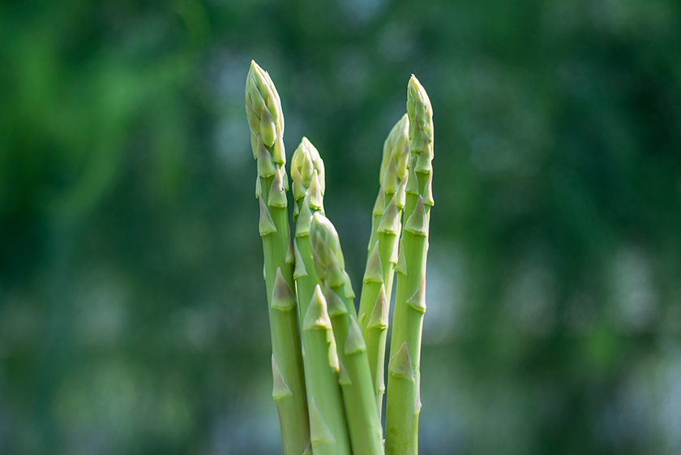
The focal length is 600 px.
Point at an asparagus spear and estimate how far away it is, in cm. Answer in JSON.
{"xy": [383, 252], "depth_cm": 22.1}
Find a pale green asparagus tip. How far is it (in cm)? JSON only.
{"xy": [264, 113], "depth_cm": 23.4}
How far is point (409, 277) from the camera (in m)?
0.209
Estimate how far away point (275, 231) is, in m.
0.211
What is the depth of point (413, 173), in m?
0.229
